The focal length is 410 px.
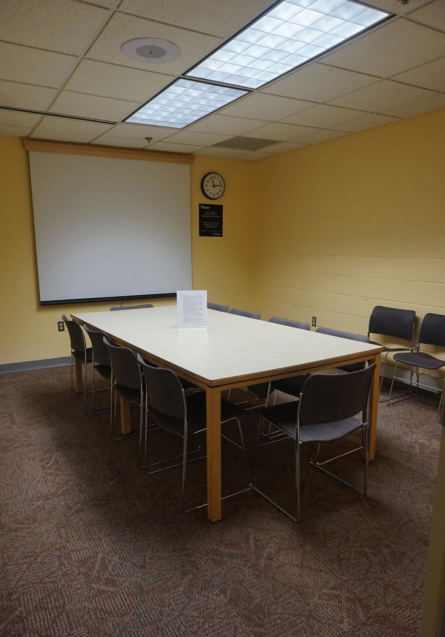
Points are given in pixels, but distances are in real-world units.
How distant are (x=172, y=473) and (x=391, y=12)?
2960 millimetres

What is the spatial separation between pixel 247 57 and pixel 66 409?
3.25 meters

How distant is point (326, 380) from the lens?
7.02 ft

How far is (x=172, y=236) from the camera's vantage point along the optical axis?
19.2ft

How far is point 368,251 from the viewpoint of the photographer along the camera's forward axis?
184 inches

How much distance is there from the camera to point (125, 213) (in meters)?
5.51

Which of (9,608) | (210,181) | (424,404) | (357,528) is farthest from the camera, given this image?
(210,181)

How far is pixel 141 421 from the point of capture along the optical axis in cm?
268

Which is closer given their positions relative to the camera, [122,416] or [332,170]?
[122,416]

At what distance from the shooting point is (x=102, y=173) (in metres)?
5.30

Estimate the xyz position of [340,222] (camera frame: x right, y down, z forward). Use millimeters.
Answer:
(1428, -1160, 5004)

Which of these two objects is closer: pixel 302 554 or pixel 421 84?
pixel 302 554

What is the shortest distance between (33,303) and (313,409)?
4.14m

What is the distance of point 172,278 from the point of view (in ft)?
19.6

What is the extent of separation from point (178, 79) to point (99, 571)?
127 inches

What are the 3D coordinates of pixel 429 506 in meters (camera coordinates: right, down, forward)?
(1.18, 1.07, 2.34)

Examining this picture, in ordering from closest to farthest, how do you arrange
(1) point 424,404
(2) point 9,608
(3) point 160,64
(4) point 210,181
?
(2) point 9,608
(3) point 160,64
(1) point 424,404
(4) point 210,181

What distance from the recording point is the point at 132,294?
5719 mm

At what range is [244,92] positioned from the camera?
341cm

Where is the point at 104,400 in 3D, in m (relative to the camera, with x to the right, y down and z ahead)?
(-1.17, 0.81, 4.09)

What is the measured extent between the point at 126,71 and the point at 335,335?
2.47m

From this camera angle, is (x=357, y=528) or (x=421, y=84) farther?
(x=421, y=84)

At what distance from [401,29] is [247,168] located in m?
4.09
